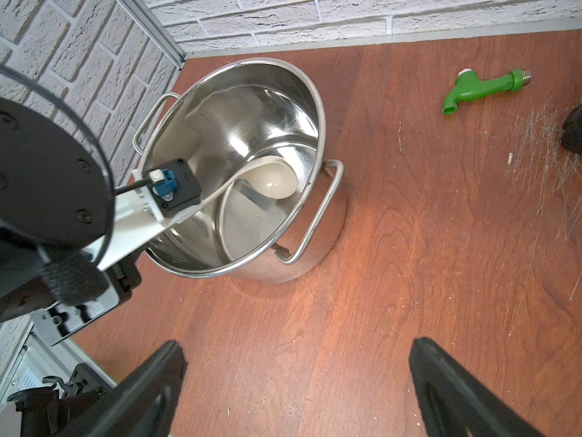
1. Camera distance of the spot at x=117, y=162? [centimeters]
67.6 cm.
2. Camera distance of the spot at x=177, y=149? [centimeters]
40.4 cm.
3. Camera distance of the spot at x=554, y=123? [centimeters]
31.0 cm.
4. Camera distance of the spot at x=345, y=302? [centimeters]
34.7 cm.
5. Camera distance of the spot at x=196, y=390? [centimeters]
39.5 cm.
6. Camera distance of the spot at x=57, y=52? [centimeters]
53.3 cm.
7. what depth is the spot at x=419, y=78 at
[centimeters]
40.7 cm.
